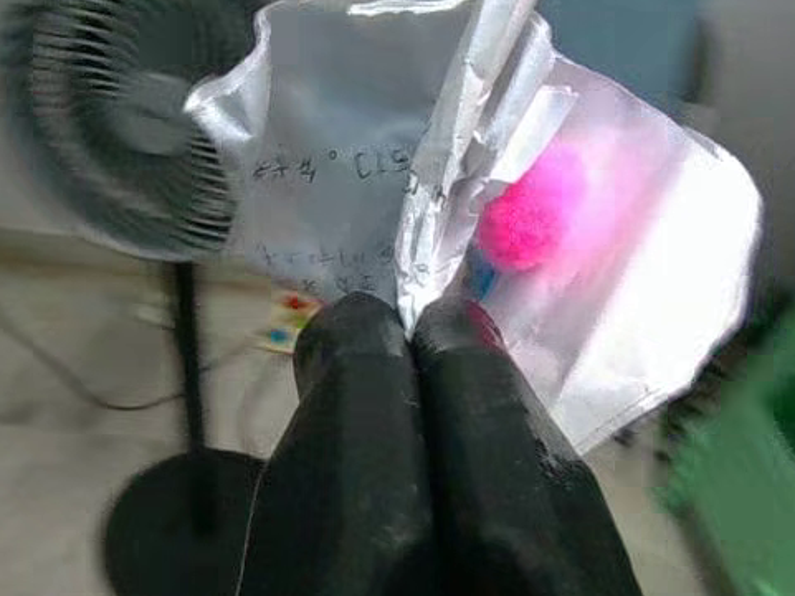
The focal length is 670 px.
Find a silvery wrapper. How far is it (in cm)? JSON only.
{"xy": [374, 121], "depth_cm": 11.6}
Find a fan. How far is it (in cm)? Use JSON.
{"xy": [136, 9], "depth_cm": 49.2}
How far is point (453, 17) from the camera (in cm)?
10.4
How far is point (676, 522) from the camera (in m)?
1.047
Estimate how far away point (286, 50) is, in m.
0.124
